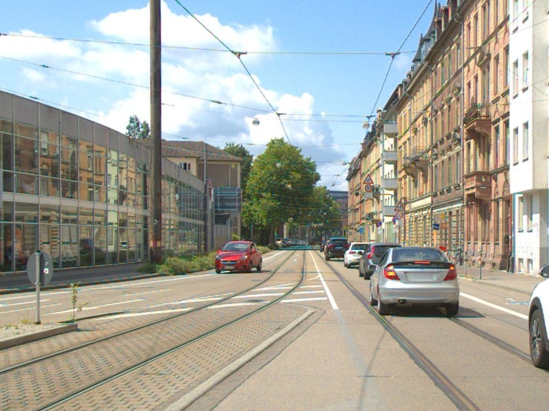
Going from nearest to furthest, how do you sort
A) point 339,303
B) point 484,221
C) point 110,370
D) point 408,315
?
1. point 110,370
2. point 408,315
3. point 339,303
4. point 484,221

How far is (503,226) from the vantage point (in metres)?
41.7

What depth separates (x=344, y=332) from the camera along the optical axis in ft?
48.1

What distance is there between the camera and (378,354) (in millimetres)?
11691

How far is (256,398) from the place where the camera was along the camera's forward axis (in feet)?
27.8

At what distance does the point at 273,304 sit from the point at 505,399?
41.4ft

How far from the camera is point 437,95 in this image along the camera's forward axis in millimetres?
62615

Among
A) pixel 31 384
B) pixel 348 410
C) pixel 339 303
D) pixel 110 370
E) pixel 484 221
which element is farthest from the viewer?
pixel 484 221

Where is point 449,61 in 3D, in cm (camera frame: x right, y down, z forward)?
(1189, -937, 5814)

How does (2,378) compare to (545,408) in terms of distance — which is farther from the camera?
(2,378)

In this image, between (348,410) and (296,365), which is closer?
(348,410)

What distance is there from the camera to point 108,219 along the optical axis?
46.2 meters

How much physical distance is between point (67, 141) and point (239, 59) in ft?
85.9

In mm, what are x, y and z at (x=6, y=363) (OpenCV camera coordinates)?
(-3422, 1934, 11238)

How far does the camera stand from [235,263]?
41.3 meters

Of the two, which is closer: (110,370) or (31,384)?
(31,384)

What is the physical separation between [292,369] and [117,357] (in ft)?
8.36

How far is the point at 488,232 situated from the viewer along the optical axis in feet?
150

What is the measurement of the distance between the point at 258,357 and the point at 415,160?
2279 inches

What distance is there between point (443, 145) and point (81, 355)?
2002 inches

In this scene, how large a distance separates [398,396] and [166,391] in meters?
2.39

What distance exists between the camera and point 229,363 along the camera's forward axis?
1089cm

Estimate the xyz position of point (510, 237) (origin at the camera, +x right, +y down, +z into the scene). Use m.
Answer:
(11.00, 1.43, 39.42)
